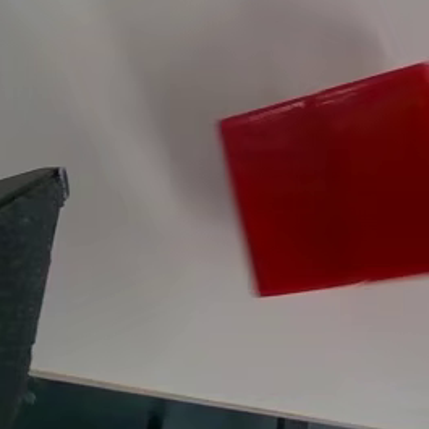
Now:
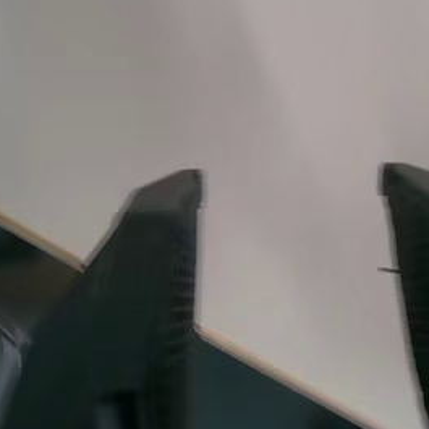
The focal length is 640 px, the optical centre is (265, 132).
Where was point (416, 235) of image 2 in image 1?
on the gripper
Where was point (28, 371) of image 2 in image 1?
on the gripper
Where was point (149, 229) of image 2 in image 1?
on the gripper
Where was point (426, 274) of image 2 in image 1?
on the gripper
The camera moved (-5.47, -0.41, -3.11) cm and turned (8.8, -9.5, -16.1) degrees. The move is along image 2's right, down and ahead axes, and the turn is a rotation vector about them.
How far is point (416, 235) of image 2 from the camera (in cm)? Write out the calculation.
Match in image 1: it moves with the camera, so can't triangulate
Depth ≈ 8.5 cm
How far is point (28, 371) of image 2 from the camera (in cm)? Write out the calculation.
Match in image 1: it moves with the camera, so can't triangulate
Depth ≈ 6.0 cm
